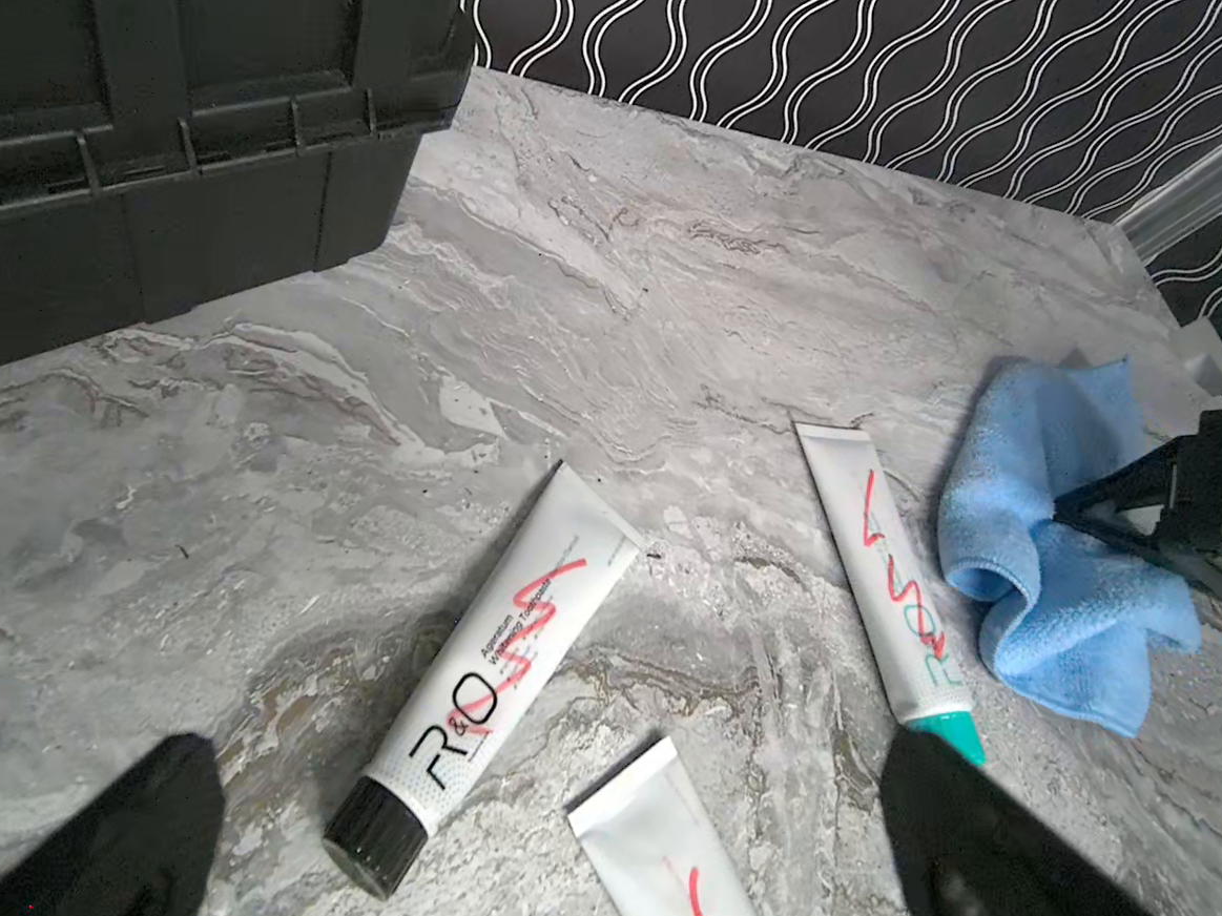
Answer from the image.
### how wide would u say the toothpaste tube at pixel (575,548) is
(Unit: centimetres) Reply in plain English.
To fit around the toothpaste tube at pixel (575,548), the fingers should spread 3 centimetres.

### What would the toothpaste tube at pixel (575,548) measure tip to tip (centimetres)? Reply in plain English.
In the real world, the longest dimension of the toothpaste tube at pixel (575,548) is about 16 centimetres.

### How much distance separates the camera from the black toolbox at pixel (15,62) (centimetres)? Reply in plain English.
From the lens, the black toolbox at pixel (15,62) is about 16 centimetres away.

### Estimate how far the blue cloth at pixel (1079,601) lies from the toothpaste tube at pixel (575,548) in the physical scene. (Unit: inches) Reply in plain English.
Measured point to point, the toothpaste tube at pixel (575,548) and the blue cloth at pixel (1079,601) are 10 inches apart.

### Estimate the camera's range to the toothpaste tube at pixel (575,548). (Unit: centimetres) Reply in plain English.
Along the camera's viewing axis, the toothpaste tube at pixel (575,548) is 29 centimetres out.

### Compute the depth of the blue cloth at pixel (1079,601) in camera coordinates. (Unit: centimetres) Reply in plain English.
The distance from the camera to the blue cloth at pixel (1079,601) is 35 centimetres.

